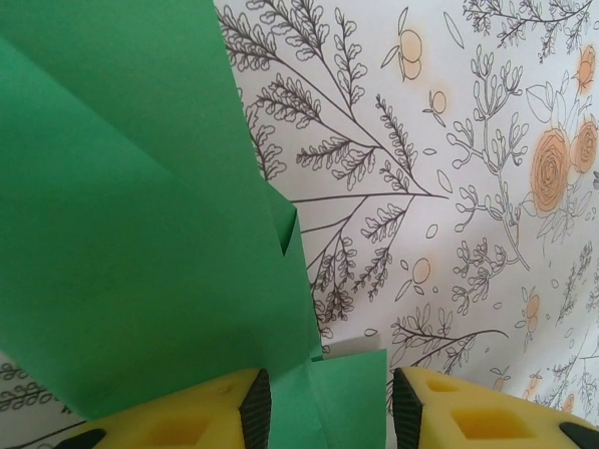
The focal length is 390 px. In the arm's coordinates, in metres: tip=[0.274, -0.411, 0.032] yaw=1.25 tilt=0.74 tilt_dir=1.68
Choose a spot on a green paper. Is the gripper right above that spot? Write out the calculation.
Green paper: pixel (120, 220)
Where the gripper would land: (300, 364)
Gap right in the image ~ -0.040 m
Gap up in the image ~ 0.042 m
Image right, in the arm's axes = (cos(yaw), sin(yaw)) = (cos(1.25), sin(1.25)) = (0.315, 0.949)
Image up, in the arm's axes = (-sin(yaw), cos(yaw)) = (-0.949, 0.315)
Move = gap right * image right + gap up * image up = -0.040 * (0.315, 0.949) + 0.042 * (-0.949, 0.315) = (-0.052, -0.025) m
New position = tip + move = (0.274, -0.411) + (-0.052, -0.025) = (0.222, -0.436) m
Length of the move = sqrt((-0.052)**2 + (-0.025)**2) = 0.058 m
Lined up (within 0.02 m)? 0.058 >= 0.02, so no
